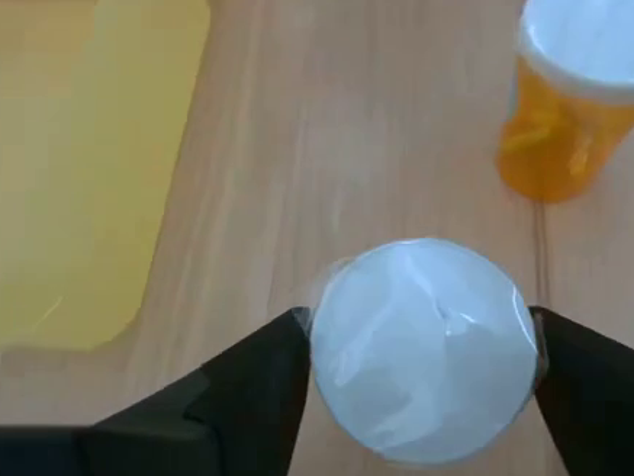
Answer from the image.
Question: What's the camera depth reading for the spot at pixel 34,248 in m?
Answer: 0.192

Question: The spot at pixel 459,360 and the spot at pixel 466,79: which is further from the camera?
Answer: spot at pixel 466,79

Question: Give me the range from the camera to the spot at pixel 141,280. (Unit: m)
Answer: 0.178

Question: The spot at pixel 415,276 — depth in m?
Answer: 0.090

Question: How far back from the lens is the spot at pixel 317,7 in m?
Answer: 0.221

